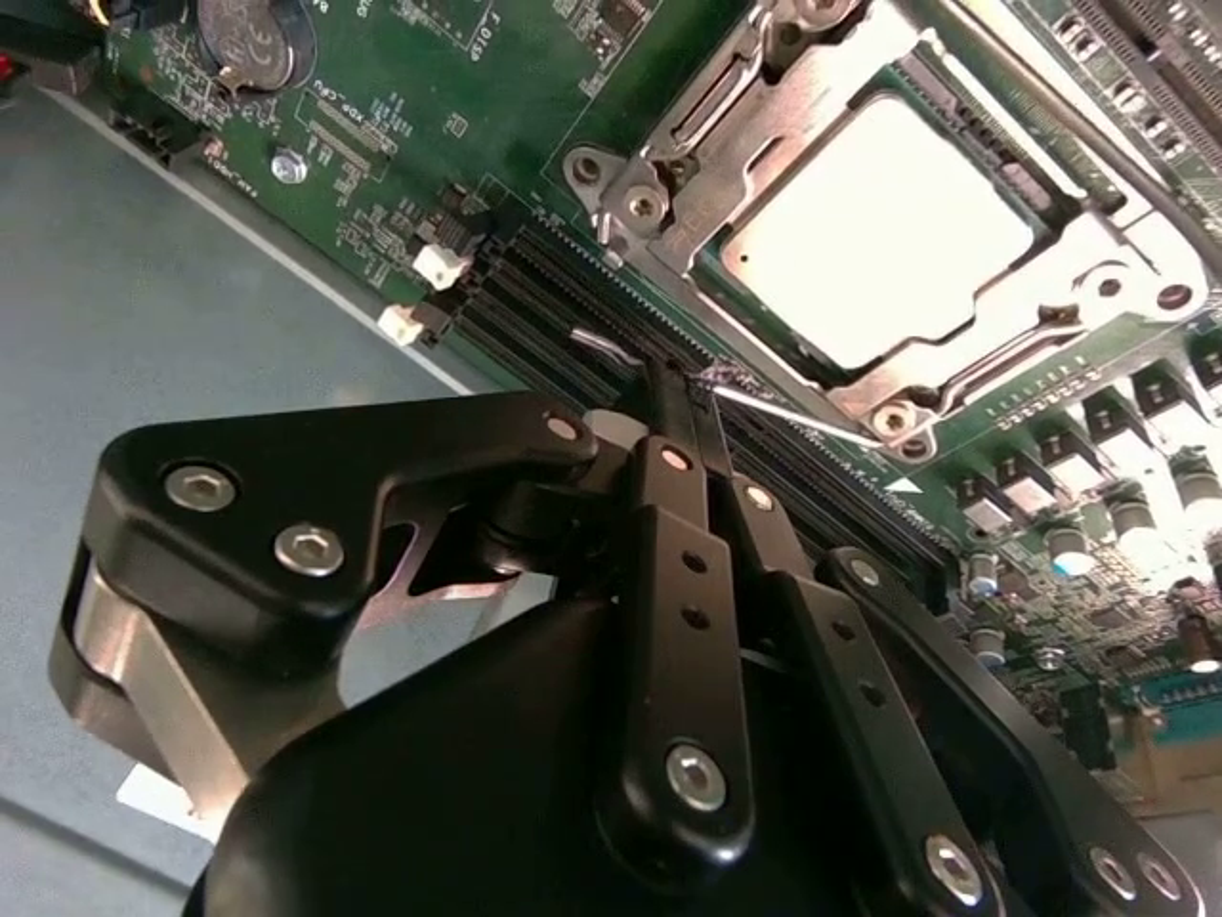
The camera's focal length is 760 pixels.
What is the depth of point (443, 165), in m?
0.157
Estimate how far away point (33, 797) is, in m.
0.107
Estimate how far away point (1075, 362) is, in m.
0.146
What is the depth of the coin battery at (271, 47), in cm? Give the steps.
Real size: about 2.2 cm
Edge pixels: (205, 47), (316, 47)
Apparent size = 316 - 205 = 111 px
Distance from the camera = focal length * real size / apparent size = 760 * 2.2 / 111 = 15.1 cm
